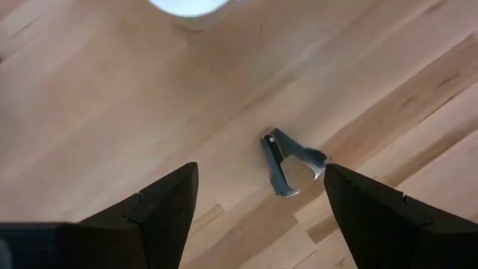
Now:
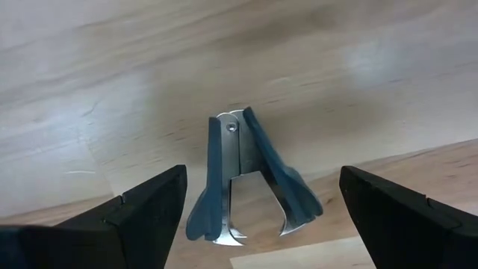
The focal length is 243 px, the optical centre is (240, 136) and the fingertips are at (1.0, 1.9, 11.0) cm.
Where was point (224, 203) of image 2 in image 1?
[282, 178]
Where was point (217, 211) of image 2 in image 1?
[282, 182]
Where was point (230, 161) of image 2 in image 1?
[277, 155]
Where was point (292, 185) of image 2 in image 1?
[310, 154]
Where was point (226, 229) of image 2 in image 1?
[289, 191]
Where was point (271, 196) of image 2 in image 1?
[304, 163]
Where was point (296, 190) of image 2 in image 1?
[313, 155]
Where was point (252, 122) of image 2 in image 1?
[279, 134]
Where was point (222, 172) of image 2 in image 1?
[275, 162]
